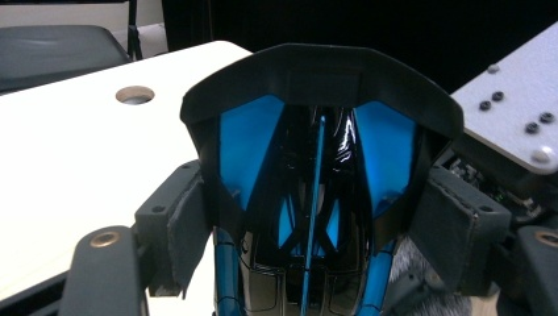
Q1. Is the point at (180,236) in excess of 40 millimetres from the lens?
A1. yep

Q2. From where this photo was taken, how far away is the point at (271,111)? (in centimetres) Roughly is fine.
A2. ~7 centimetres

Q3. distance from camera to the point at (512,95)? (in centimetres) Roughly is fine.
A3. ~13 centimetres

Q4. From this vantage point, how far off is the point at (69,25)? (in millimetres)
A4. ~1021 millimetres

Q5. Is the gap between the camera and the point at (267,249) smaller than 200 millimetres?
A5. yep

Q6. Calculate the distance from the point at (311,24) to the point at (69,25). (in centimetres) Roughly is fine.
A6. ~88 centimetres

